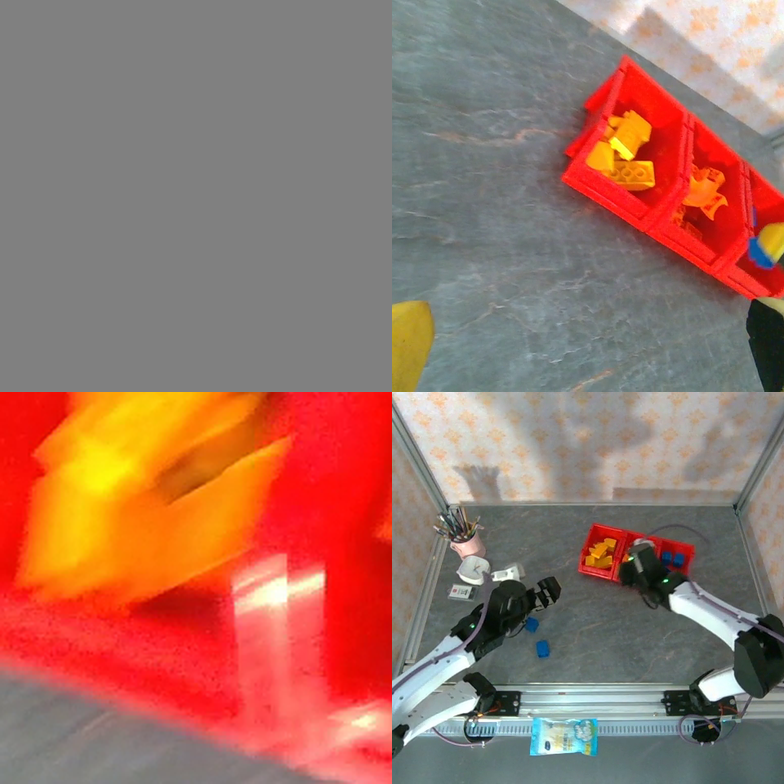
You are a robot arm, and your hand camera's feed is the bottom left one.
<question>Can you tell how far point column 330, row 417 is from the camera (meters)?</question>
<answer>0.181 meters</answer>
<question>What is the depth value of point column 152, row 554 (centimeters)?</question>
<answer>25.8 centimeters</answer>
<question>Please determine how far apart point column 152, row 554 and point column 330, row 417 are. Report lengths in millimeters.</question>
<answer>93 millimeters</answer>
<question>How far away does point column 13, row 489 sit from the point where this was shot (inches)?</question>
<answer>10.4 inches</answer>
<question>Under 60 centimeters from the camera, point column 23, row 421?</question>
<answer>Yes</answer>
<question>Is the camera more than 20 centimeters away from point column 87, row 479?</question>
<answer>Yes</answer>
